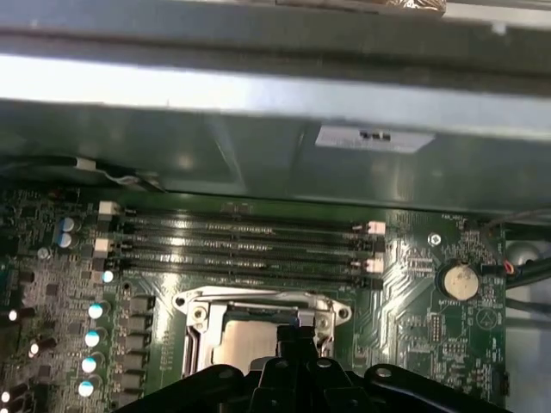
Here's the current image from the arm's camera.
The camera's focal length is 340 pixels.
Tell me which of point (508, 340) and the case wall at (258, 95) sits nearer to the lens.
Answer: That's the case wall at (258, 95).
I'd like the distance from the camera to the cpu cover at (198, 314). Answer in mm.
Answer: Maybe 191 mm.
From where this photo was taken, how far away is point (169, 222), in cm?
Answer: 19.9 cm, roughly.
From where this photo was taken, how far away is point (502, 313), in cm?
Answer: Maybe 19.9 cm.
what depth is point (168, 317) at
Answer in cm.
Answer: The camera is 19.5 cm from point (168, 317).
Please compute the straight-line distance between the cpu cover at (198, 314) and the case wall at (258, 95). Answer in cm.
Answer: 16.1 cm or so.
